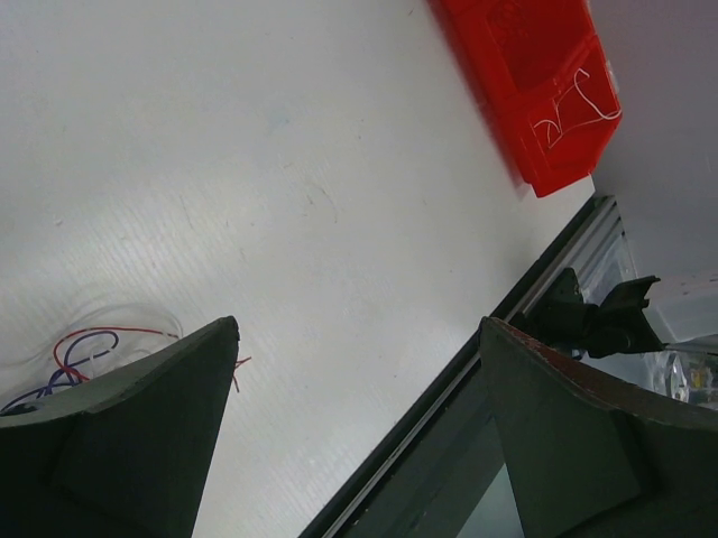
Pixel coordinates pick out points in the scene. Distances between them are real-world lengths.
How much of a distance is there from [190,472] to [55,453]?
0.05 metres

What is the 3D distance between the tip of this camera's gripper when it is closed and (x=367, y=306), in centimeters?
26.8

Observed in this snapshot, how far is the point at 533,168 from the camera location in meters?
0.55

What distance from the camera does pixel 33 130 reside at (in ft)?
0.85

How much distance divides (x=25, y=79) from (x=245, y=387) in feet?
0.80

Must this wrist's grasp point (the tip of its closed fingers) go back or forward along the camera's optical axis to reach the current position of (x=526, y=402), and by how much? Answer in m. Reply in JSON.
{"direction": "back", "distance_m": 0.042}

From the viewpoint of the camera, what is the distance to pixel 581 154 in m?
0.58

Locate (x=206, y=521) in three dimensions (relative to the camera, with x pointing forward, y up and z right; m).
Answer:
(0.321, -0.181, -0.114)

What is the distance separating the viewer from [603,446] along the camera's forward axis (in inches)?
2.88

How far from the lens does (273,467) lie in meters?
0.35

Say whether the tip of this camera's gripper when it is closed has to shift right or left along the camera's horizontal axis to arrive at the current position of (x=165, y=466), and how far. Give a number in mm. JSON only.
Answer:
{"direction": "left", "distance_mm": 41}

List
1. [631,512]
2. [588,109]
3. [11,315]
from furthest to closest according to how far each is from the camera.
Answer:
[588,109]
[11,315]
[631,512]

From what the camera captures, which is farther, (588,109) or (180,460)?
(588,109)

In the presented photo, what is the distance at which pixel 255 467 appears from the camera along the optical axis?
0.34 meters

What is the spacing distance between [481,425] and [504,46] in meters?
0.47

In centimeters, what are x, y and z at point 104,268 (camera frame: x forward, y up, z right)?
(28.1, 0.5, -16.5)

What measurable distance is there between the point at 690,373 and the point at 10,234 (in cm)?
104.6

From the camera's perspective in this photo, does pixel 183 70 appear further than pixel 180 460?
Yes

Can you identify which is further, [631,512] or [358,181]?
[358,181]

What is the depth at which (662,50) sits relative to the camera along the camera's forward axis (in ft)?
1.99

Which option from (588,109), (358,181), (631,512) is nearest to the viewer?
(631,512)

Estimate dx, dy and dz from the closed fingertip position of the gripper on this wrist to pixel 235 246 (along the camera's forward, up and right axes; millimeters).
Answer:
(187, 40, -95)

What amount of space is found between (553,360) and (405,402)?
1.190 feet

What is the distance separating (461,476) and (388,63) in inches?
17.73

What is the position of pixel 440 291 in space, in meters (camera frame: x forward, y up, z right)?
(0.482, -0.018, 0.086)

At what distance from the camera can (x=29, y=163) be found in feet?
0.84

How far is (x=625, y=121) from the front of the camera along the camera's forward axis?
684 millimetres
